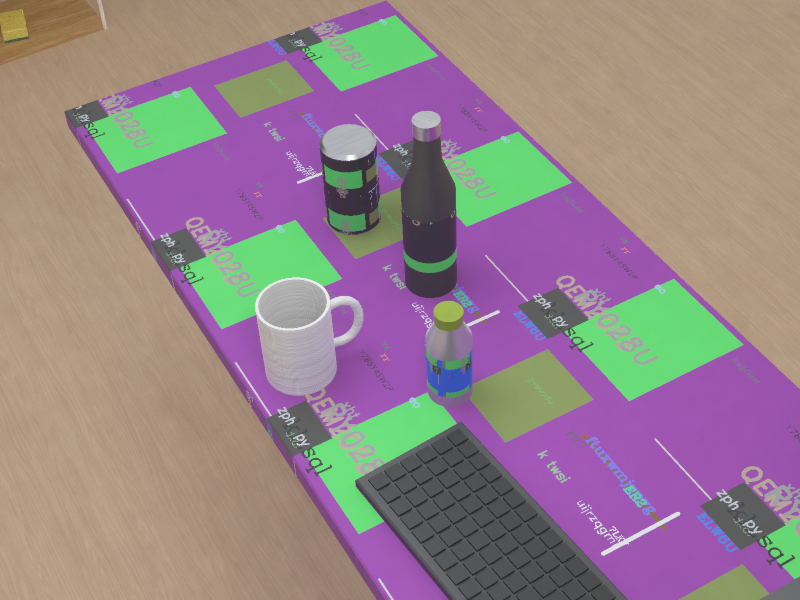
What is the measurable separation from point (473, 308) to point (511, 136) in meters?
0.32

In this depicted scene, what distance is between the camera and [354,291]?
152.6 cm

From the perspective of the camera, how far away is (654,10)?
320.3cm

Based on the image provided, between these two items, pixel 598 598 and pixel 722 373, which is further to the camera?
pixel 722 373

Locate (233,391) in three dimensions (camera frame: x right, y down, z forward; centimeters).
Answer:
(-30.0, 16.5, 239.0)

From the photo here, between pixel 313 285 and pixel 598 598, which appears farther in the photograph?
pixel 313 285

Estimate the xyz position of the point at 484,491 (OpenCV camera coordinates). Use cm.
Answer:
(8.3, 18.7, 129.8)

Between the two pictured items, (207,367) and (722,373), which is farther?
(207,367)

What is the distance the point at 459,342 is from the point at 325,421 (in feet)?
0.56

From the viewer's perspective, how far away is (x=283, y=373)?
139.6 cm

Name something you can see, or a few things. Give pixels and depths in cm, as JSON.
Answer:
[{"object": "bottle", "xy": [449, 356], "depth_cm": 134.2}, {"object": "mug", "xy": [304, 347], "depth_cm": 136.7}]

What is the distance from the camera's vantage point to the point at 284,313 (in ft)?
4.69

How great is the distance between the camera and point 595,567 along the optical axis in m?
1.24

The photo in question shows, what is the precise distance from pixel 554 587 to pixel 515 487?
0.394 ft

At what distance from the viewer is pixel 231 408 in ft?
7.75

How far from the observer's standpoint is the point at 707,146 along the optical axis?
9.284 ft

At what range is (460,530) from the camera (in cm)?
126.7

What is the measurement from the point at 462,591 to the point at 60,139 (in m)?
1.99
